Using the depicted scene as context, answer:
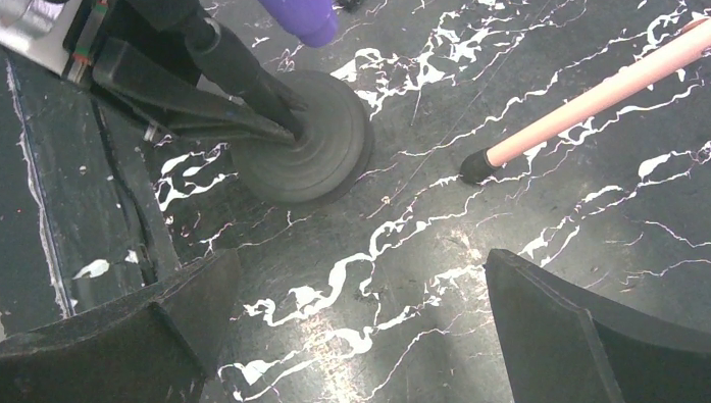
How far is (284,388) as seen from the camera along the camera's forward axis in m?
0.30

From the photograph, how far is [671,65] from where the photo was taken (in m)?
0.20

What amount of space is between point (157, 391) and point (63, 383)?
0.102 feet

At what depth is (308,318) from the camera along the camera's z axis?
1.031 feet

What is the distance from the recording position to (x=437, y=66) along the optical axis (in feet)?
1.15

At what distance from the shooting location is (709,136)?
0.988 feet

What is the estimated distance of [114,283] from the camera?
35.0 centimetres

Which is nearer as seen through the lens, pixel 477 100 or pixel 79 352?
pixel 79 352

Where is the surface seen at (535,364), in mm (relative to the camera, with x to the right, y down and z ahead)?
(44, 40, 106)

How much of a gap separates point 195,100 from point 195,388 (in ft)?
0.58

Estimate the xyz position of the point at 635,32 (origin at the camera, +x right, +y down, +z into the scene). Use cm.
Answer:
(21.5, -13.0, 33.1)

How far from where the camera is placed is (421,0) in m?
0.37

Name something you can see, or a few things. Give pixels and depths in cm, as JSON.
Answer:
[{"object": "matte black round-base stand", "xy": [311, 146], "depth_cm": 32.4}]

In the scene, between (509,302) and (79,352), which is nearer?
(79,352)

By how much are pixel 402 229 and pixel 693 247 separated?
193 millimetres

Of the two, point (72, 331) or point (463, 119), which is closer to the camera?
point (72, 331)

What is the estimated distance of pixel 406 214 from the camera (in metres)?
0.32

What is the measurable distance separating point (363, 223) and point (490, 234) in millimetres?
91
